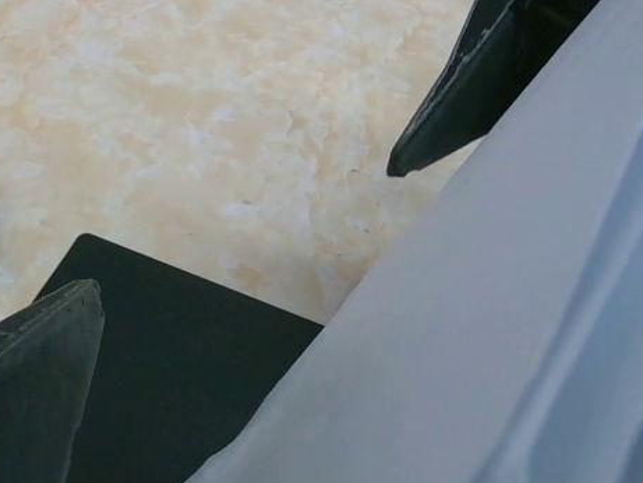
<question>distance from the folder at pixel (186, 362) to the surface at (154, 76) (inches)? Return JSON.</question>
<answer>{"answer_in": 9.4}</answer>
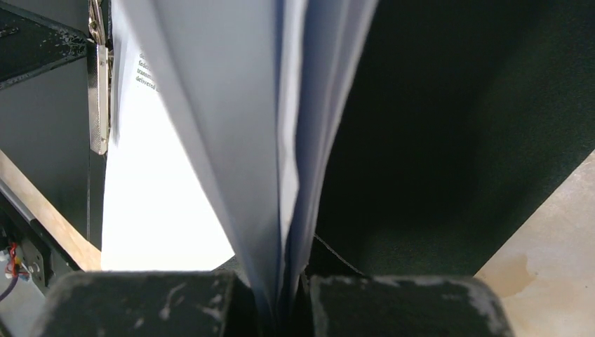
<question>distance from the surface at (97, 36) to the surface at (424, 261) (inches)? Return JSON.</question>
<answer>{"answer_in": 8.3}</answer>
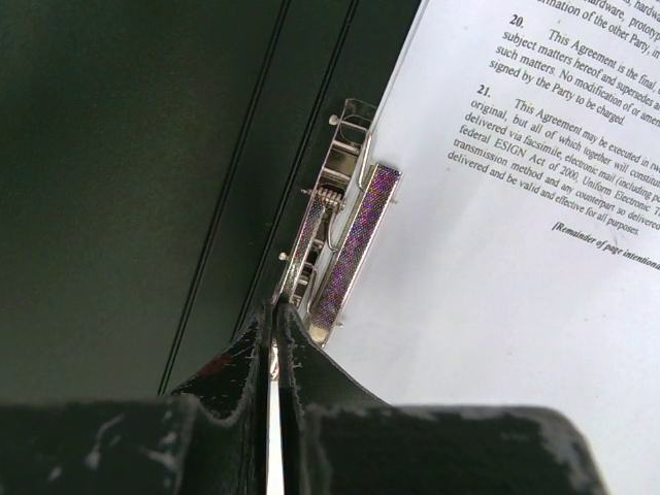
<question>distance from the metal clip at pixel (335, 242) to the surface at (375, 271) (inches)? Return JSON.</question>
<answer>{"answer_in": 0.7}</answer>
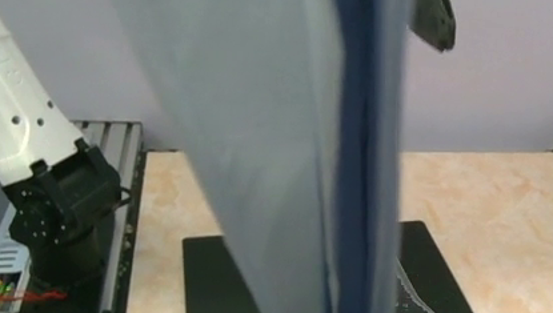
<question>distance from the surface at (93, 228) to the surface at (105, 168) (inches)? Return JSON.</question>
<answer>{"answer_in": 2.6}</answer>
